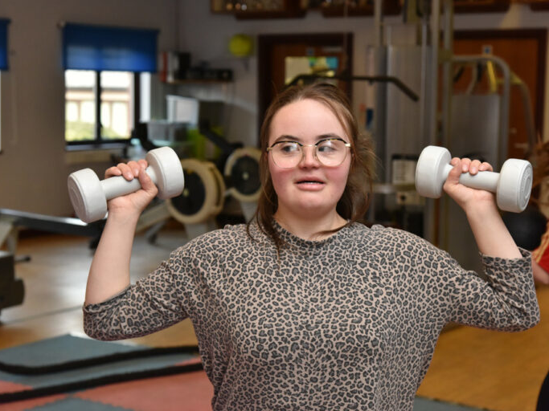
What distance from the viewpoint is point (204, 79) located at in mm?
9147

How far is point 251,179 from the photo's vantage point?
749 centimetres

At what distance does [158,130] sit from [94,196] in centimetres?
753

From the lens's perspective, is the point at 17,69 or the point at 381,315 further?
the point at 17,69

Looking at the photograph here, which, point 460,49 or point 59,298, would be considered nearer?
point 59,298

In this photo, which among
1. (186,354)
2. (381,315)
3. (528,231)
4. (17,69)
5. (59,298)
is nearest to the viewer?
(381,315)

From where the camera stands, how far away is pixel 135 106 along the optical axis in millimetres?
9387

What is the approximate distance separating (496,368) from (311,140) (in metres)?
3.19

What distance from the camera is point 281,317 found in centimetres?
135

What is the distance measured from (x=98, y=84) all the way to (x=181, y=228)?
1823mm

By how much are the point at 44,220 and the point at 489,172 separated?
16.4ft

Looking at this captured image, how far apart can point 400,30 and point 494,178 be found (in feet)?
23.8

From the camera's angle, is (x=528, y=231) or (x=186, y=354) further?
(x=186, y=354)

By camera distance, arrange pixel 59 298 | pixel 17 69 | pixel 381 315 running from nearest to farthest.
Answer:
1. pixel 381 315
2. pixel 59 298
3. pixel 17 69

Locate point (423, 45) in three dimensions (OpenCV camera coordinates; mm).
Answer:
(903, -974, 4940)

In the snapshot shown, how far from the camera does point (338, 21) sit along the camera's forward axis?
8.74 meters

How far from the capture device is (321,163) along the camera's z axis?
1406mm

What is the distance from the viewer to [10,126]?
25.9 feet

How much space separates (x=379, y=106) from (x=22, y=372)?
264cm

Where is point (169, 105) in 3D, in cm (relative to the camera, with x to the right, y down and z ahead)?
(-122, -116, 941)

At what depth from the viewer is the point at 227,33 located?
940 centimetres

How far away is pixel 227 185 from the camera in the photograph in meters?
7.55

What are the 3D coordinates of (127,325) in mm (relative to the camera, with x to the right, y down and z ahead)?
(-259, 212, 1433)
